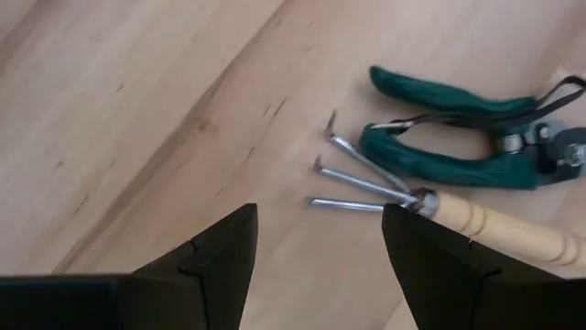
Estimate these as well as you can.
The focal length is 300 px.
Measured from the camera, the wooden-handled mini rake at <402, 192> is fifteen centimetres away.
The lateral offset of the wooden-handled mini rake at <402, 192> from the gripper fingertips is four centimetres right.
